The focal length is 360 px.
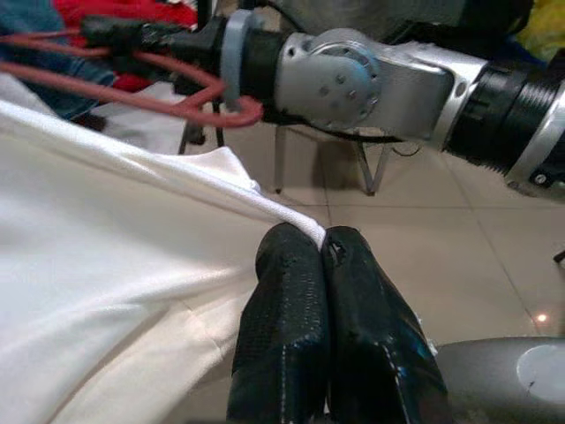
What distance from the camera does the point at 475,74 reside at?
20.2cm

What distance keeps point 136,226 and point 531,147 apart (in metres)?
0.206

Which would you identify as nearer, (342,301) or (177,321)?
(342,301)

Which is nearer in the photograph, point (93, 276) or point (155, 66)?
point (93, 276)

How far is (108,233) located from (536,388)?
1.302ft

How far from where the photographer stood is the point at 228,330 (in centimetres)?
10.7

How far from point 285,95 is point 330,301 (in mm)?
184

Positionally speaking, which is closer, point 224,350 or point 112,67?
point 224,350

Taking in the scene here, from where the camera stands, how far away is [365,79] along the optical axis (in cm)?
20.9

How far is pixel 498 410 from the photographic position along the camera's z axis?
13.16 inches

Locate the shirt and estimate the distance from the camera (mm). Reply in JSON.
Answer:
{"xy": [106, 230], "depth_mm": 111}

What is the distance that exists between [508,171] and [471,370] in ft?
0.820

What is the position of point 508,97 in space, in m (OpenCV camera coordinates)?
(0.125, -0.064, 0.196)

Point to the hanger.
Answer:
(189,109)

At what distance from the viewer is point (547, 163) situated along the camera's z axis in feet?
0.636

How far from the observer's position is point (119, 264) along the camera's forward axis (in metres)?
0.111

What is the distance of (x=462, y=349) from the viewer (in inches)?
15.41

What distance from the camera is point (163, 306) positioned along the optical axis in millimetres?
113

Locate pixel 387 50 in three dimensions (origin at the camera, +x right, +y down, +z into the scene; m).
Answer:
(0.062, -0.097, 0.212)
